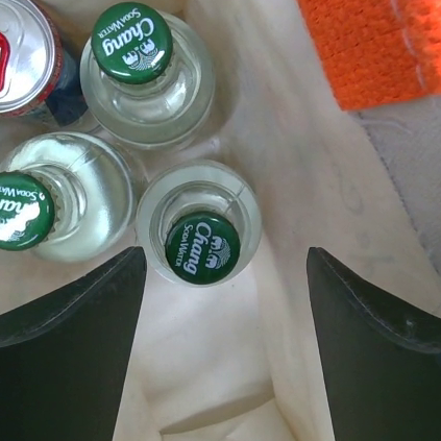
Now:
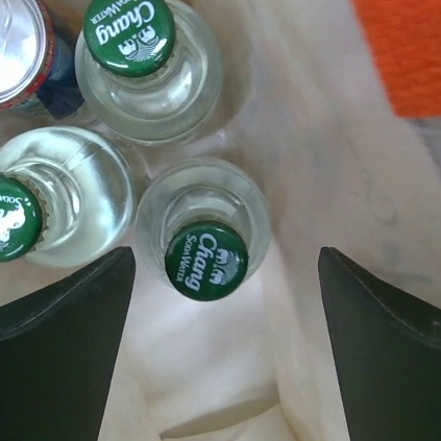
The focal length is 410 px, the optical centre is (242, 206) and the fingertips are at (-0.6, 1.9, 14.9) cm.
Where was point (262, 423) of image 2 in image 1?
[258, 416]
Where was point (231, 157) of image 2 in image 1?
[224, 160]
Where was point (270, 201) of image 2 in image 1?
[261, 199]
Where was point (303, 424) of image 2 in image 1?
[297, 416]
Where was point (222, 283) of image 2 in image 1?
[217, 267]
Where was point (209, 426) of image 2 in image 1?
[207, 421]
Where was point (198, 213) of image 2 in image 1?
[194, 207]
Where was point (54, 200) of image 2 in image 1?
[64, 196]
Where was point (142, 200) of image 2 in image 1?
[141, 199]
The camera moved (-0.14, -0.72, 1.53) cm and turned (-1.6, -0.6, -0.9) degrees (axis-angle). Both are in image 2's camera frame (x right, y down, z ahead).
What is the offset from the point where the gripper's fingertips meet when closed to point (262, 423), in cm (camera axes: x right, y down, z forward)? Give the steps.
In image 1: (258, 416)
Lens distortion: small
With the camera's turn undone = (258, 416) rotated by (1.6, 0.6, 0.9) degrees = (259, 402)
Disparity in y = 402 - 423 = -21 px
Pixels from centre = 402 - 206 = 196 px
Depth = (focal length · move down - pixels from centre · move ahead) / disparity = (410 · (-0.72) - 196 · 1.53) / (-21) = (-295.2 - 299.88) / (-21) = -595.08 / (-21) = 28.3 cm
Right of the camera ≈ 1.4 cm
Down from the camera ≈ 15.2 cm
From the fingertips = (right, down, depth) - fingertips = (1.4, 15.2, 28.3) - (-0.6, 1.9, 14.9) = (2.0, 13.3, 13.4) cm
If I closed now, would that point be between the fingertips? no
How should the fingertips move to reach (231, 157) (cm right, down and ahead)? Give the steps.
In image 1: (224, 160)
Lens distortion: small
With the camera's turn undone = (224, 160) rotated by (1.6, 0.6, 0.9) degrees = (229, 148)
Disparity in y = 148 - 157 = -9 px, too small to triangulate
Depth ≈ 26.5 cm
Right of the camera = (x - centre x) · depth / focal length = (231 - 242) · 26.5 / 410 = -0.7 cm
Down from the camera = (y - centre y) · depth / focal length = (157 - 206) · 26.5 / 410 = -3.2 cm
From the fingertips = (right, down, depth) - fingertips = (-0.7, -3.2, 26.5) - (-0.6, 1.9, 14.9) = (-0.1, -5.1, 11.6) cm
If I closed now, would that point be between the fingertips? no
